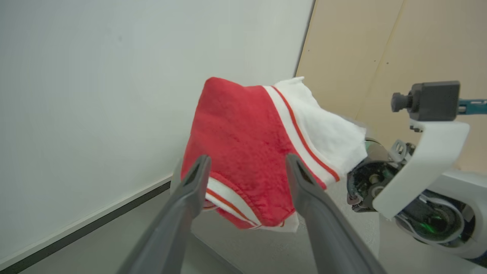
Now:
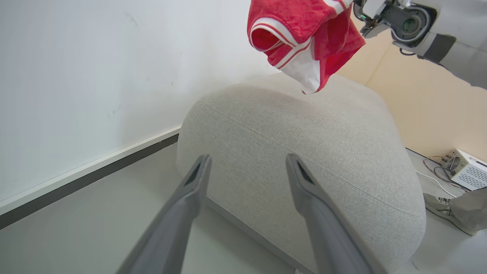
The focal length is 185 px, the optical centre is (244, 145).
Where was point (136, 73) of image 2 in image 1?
[137, 139]
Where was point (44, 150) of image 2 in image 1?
[66, 207]
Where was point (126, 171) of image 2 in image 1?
[131, 218]
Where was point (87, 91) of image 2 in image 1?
[99, 159]
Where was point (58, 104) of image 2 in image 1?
[77, 172]
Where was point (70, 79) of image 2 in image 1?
[87, 153]
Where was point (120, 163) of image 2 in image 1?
[126, 212]
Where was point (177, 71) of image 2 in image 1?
[172, 131]
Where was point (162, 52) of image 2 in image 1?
[158, 120]
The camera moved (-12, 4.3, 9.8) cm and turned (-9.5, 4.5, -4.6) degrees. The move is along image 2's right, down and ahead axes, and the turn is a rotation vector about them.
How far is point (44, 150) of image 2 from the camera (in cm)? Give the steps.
In image 1: (66, 207)
Lens distortion: too large to triangulate
Depth by eye ≈ 39.0 cm
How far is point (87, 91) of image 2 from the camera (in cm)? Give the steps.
In image 1: (99, 159)
Lens distortion: too large to triangulate
Depth by eye ≈ 41.3 cm
